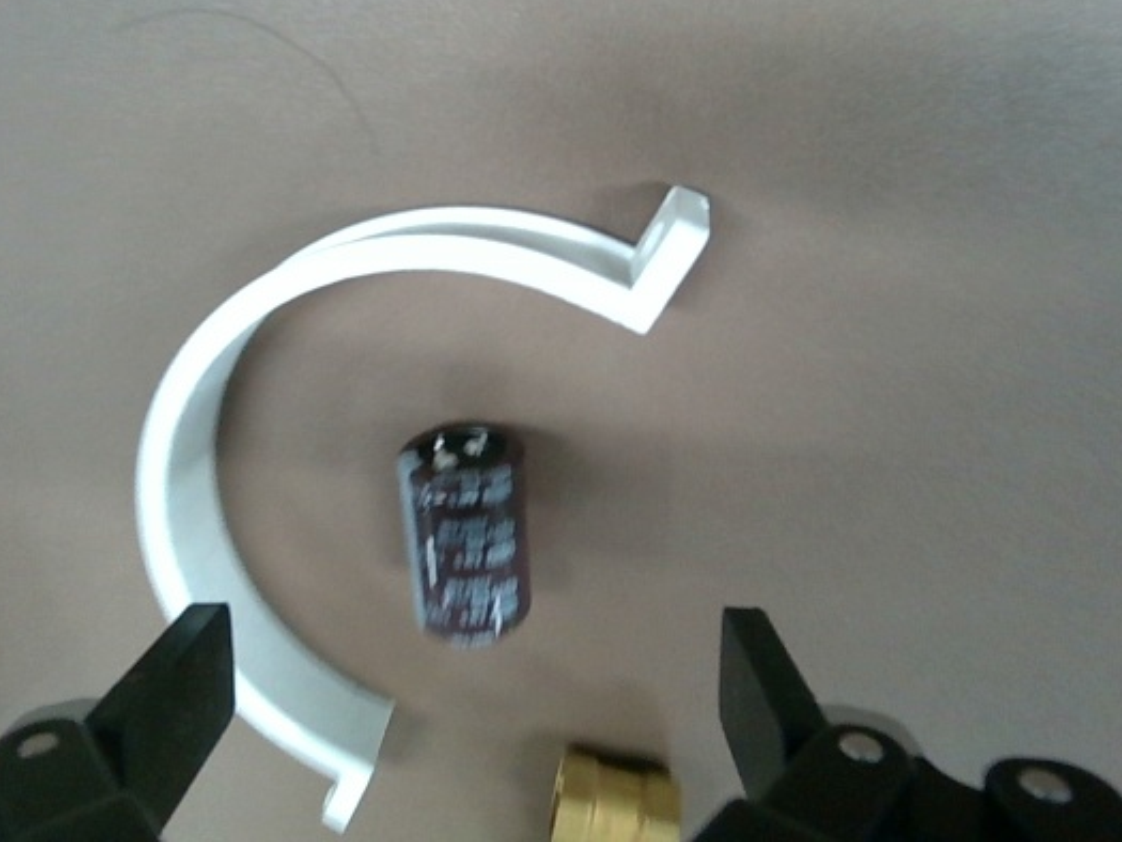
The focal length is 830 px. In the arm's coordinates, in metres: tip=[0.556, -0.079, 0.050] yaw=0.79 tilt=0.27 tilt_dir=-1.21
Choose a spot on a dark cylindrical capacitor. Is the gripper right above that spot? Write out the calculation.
Dark cylindrical capacitor: pixel (462, 488)
Spot straight below the gripper: (498, 562)
Gap right in the picture: about -0.008 m
Gap up in the picture: about 0.019 m
Picture right, in the arm's axes = (cos(yaw), sin(yaw)) = (cos(0.79), sin(0.79)) = (0.704, 0.710)
Picture up, in the arm's axes = (-sin(yaw), cos(yaw)) = (-0.710, 0.704)
Move = gap right * picture right + gap up * picture up = -0.008 * (0.704, 0.710) + 0.019 * (-0.710, 0.704) = (-0.019, 0.008) m
New position = tip + move = (0.556, -0.079) + (-0.019, 0.008) = (0.537, -0.071) m
Distance to move = sqrt((-0.019)^2 + 0.008^2) = 0.021 m
Lined up (within 0.02 m)? 0.021 >= 0.02, so no
